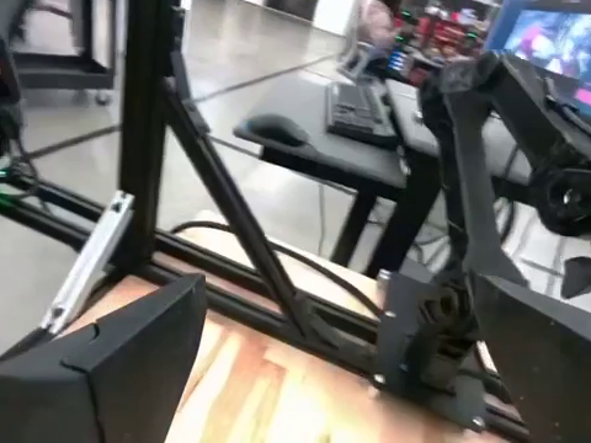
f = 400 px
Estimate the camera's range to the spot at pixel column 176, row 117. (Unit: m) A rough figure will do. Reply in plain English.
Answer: The depth of the spot at pixel column 176, row 117 is 0.37 meters.
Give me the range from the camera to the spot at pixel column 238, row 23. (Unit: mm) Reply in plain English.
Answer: The camera is separated from the spot at pixel column 238, row 23 by 5492 millimeters.
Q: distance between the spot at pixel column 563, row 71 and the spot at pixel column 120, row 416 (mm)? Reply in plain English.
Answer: The direct distance between the spot at pixel column 563, row 71 and the spot at pixel column 120, row 416 works out to 892 millimeters.
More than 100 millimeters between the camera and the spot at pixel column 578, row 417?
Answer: No.
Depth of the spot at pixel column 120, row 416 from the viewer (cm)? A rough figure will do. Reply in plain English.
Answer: In this image, the depth of the spot at pixel column 120, row 416 is roughly 7 centimeters.
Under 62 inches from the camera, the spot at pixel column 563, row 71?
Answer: Yes.
